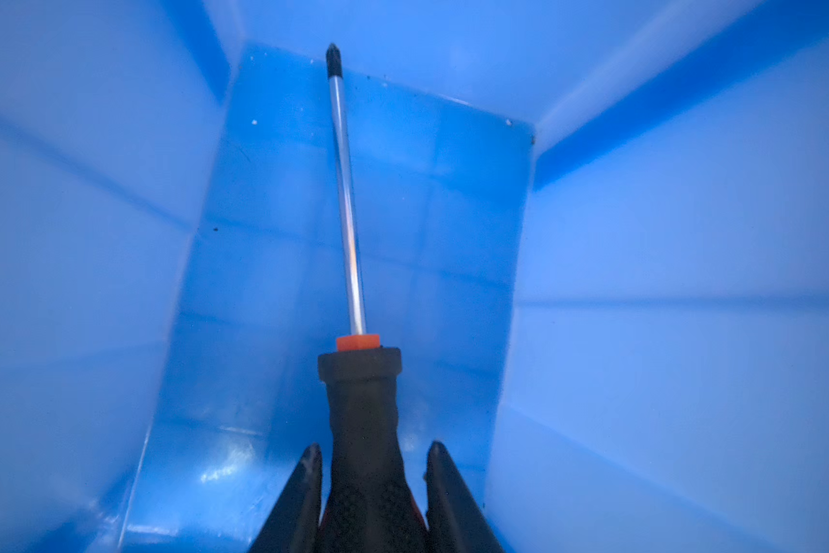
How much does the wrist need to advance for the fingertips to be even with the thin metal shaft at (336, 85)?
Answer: 8.4 centimeters forward.
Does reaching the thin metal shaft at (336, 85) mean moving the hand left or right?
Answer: Left for the thin metal shaft at (336, 85).
